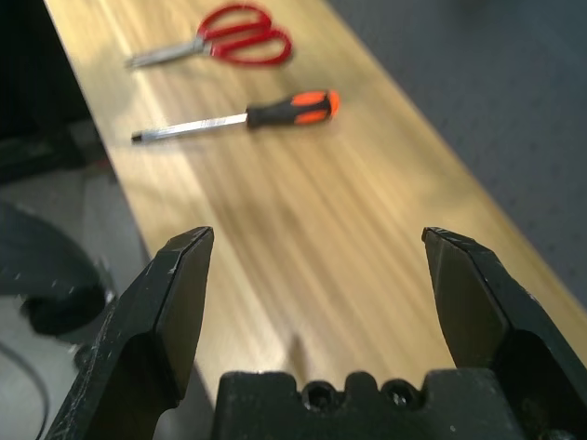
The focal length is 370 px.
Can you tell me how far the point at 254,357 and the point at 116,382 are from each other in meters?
0.17

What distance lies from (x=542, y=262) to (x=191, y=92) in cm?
33.6

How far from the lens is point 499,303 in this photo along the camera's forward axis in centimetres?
8.3

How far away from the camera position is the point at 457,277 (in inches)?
4.00

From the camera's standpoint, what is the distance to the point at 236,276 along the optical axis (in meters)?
0.25

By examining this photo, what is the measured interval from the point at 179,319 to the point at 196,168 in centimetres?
21.3

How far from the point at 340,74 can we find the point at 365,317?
25.3cm

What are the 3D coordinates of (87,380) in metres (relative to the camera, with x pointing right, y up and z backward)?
(-0.037, -0.029, -0.065)

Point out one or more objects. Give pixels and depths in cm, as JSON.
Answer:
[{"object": "slim screwdriver", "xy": [239, 117], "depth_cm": 31.8}, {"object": "red-handled scissors", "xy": [220, 47], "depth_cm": 35.8}]

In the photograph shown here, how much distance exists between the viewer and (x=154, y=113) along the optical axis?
1.004ft

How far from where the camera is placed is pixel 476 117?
314 mm

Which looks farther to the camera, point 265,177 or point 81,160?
point 81,160

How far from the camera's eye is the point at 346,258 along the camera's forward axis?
10.80 inches

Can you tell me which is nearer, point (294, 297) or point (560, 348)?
point (560, 348)

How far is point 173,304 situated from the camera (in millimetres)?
85

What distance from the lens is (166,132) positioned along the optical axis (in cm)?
29.5

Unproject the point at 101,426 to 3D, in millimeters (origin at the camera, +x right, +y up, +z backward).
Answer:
(-32, -35, -61)

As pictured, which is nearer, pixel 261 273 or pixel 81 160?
pixel 261 273
